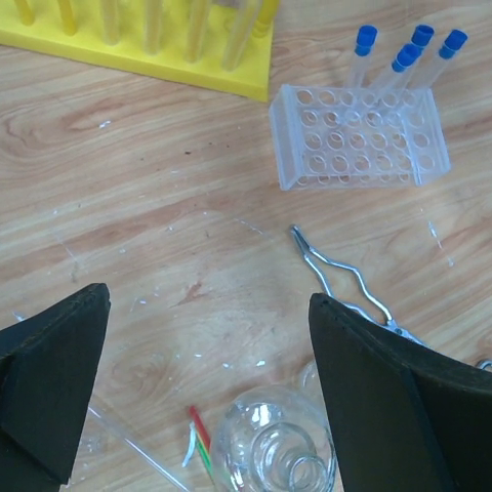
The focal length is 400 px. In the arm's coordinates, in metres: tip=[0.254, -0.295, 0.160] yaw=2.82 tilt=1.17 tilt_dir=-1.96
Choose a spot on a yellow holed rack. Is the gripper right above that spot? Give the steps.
Yellow holed rack: pixel (201, 43)
Where the gripper would land: (173, 333)
Error right in the picture: about 0.006 m
Error up in the picture: about 0.216 m
Picture right, in the arm's axes = (cos(yaw), sin(yaw)) = (cos(2.82), sin(2.82)) = (-0.949, 0.316)
Picture up, in the arm's axes = (-sin(yaw), cos(yaw)) = (-0.316, -0.949)
Move = error right * picture right + error up * picture up = 0.006 * (-0.949, 0.316) + 0.216 * (-0.316, -0.949) = (-0.074, -0.203) m
Goal = tip + move = (0.254, -0.295) + (-0.074, -0.203) = (0.180, -0.498) m
Length of the move = sqrt((-0.074)^2 + (-0.203)^2) = 0.216 m
Lined up (within 0.02 m)? 0.216 >= 0.02, so no
